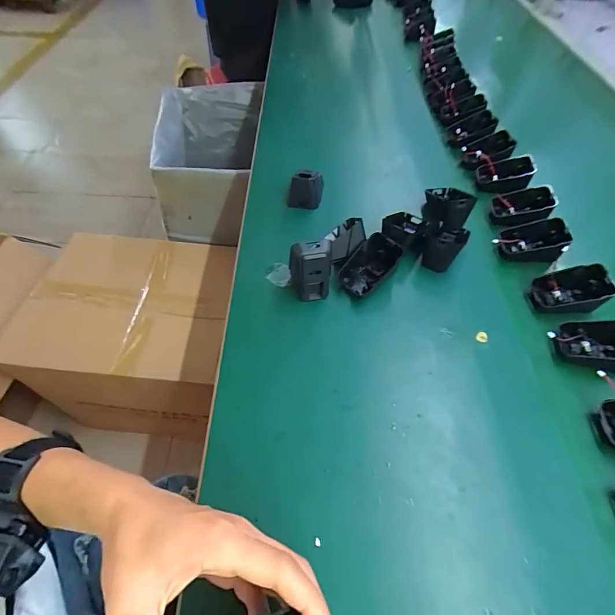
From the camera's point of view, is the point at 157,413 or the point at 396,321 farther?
the point at 157,413

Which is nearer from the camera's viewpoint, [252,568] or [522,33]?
[252,568]

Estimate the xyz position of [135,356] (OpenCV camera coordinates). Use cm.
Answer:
(-33.9, 9.6, 71.7)

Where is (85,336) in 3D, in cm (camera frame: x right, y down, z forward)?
(-45.9, 5.9, 75.1)

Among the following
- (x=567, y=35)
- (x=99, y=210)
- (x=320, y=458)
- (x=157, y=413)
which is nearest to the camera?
(x=320, y=458)

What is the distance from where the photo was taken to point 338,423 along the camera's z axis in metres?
0.314

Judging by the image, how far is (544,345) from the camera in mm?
365

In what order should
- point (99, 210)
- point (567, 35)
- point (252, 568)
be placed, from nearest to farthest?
point (252, 568) → point (567, 35) → point (99, 210)

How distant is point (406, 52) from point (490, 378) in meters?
0.739

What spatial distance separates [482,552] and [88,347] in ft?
2.438

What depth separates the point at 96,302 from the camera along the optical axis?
796 millimetres

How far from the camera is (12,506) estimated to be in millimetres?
262

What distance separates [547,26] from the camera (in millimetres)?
946

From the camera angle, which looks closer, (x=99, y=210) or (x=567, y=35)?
(x=567, y=35)

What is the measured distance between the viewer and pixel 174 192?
844 mm

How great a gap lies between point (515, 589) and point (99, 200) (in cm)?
187.5

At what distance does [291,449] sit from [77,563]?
0.771 ft

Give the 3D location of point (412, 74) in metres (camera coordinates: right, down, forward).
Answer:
(0.209, -0.463, 0.721)

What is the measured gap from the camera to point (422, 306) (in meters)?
0.387

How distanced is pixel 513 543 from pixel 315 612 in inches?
6.49

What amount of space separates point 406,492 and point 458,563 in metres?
0.054

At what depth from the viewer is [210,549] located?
198 mm

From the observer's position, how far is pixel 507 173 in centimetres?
50.2
